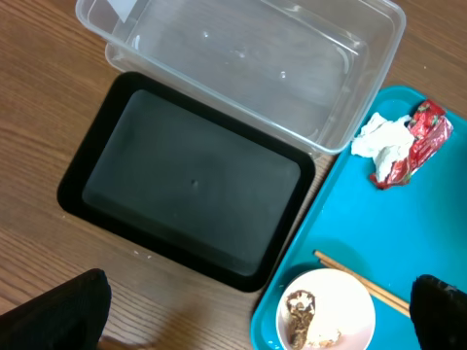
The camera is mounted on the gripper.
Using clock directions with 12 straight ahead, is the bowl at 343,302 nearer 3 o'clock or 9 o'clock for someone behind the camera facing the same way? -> 3 o'clock.
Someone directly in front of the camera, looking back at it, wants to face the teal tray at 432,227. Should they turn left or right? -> Left.
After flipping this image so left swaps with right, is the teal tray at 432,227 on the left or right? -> Left.
